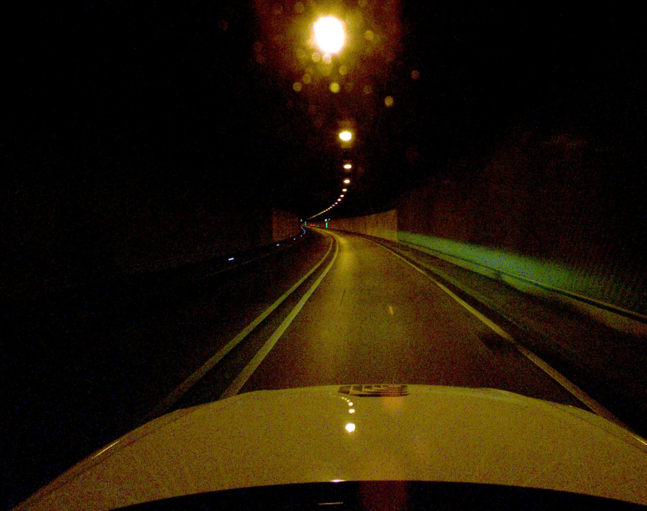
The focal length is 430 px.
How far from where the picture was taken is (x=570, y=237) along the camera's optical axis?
20.8 ft

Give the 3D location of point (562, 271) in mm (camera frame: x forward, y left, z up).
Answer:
(6655, -3898, -279)

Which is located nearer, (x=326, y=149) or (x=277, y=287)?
(x=277, y=287)

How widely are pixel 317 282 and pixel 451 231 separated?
637 centimetres

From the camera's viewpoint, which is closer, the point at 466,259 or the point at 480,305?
the point at 480,305

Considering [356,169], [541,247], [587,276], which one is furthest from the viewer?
[356,169]

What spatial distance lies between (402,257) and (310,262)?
4.25 m

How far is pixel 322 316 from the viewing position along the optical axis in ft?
23.6

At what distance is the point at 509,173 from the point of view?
907 cm

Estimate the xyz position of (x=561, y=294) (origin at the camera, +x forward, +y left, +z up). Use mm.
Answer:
(6817, -3969, -650)

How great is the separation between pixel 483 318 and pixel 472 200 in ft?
21.6

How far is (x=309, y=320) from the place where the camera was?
22.7 ft

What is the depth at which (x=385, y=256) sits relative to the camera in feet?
64.6

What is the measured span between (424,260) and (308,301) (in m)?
8.40

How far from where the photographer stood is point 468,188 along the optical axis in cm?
1284

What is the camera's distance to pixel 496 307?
23.7 ft

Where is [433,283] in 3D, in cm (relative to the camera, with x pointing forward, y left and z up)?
(1055, -275, -70)

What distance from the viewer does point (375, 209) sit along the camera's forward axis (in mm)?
49252

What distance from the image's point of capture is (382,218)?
142ft

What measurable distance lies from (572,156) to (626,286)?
7.55ft

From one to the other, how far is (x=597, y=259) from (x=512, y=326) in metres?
1.50

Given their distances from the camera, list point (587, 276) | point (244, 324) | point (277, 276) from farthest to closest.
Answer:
point (277, 276), point (244, 324), point (587, 276)
